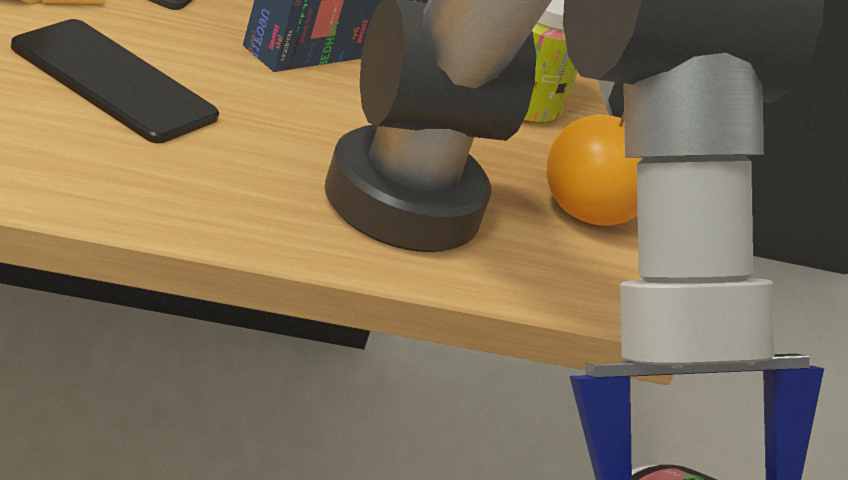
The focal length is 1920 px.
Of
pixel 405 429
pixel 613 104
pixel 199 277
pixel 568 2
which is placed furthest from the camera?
pixel 613 104

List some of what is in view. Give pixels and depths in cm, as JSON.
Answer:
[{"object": "phone", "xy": [115, 80], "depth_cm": 130.7}]

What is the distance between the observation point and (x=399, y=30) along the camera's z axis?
3.907 ft

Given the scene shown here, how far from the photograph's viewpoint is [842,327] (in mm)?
2671

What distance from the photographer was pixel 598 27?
857 mm

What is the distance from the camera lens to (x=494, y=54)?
3.841 ft

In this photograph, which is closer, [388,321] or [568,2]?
[568,2]

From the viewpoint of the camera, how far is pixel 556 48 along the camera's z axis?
1402mm

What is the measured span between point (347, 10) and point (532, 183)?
189mm

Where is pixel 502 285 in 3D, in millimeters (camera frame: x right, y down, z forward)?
(51, 29, 1245)

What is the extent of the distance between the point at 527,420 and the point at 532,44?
1.120 metres

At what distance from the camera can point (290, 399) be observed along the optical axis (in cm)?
218.8

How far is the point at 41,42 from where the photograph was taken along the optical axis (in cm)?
132.1

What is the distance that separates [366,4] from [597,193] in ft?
0.802

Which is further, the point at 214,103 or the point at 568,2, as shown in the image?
the point at 214,103

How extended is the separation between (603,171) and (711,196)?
44.9cm

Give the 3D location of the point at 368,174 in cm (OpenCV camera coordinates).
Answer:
(-3.6, -4.2, 124.4)

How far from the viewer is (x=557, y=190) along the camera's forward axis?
1.320m
